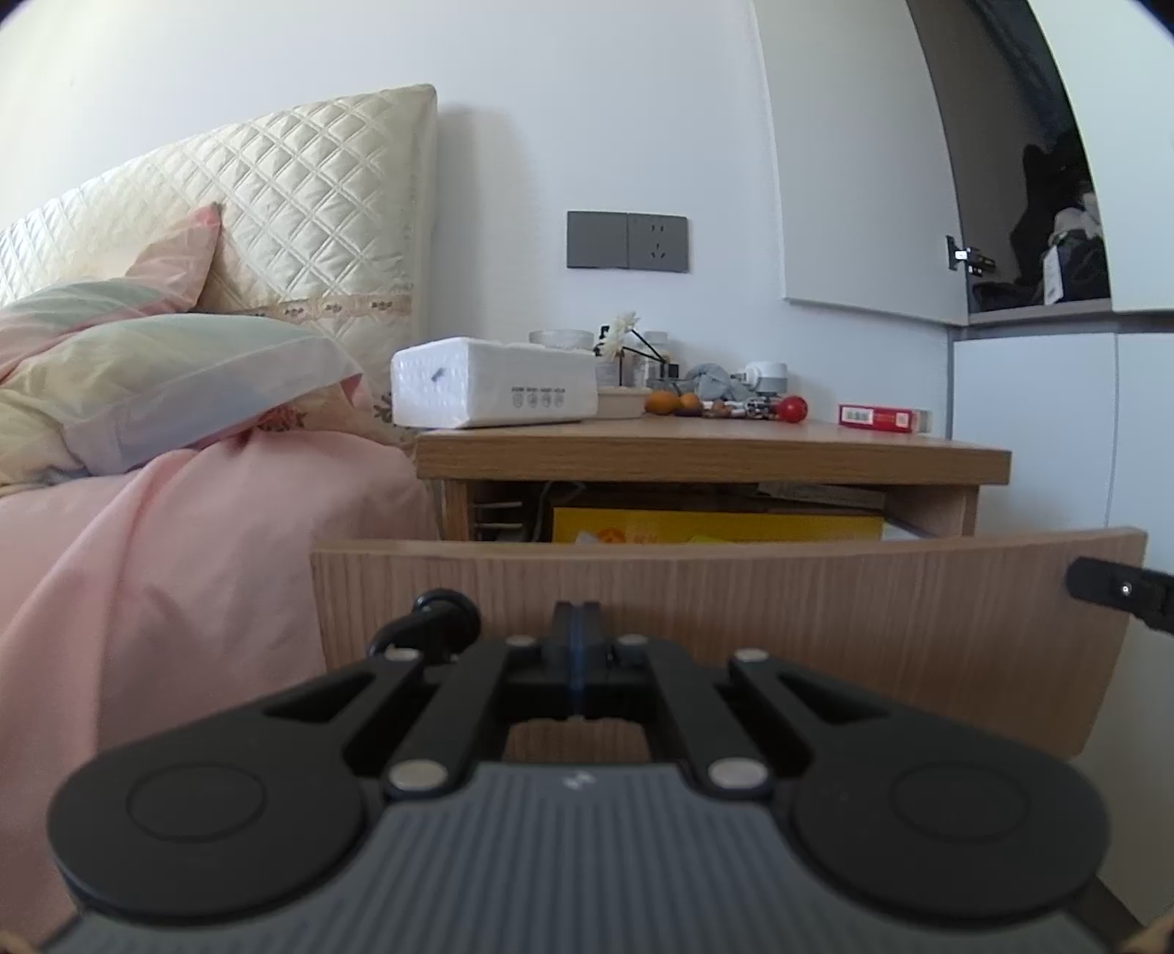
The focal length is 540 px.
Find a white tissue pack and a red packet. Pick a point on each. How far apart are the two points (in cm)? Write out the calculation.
White tissue pack: at (492, 382), depth: about 33.8 cm
Red packet: at (885, 419), depth: about 44.5 cm
Difference in the image plane: about 33.7 cm
Depth difference = 44.5 - 33.8 = 10.7 cm
Straight-line distance = sqrt(difference in the image plane^2 + depth difference^2) = sqrt(33.7^2 + 10.7^2) = 35.4 cm
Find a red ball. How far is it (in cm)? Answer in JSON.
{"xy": [793, 409], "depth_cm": 52.2}
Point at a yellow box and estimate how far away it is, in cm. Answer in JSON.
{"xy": [716, 527], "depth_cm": 33.7}
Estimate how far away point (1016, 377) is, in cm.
58.1
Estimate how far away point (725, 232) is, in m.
0.701
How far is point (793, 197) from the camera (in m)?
0.672
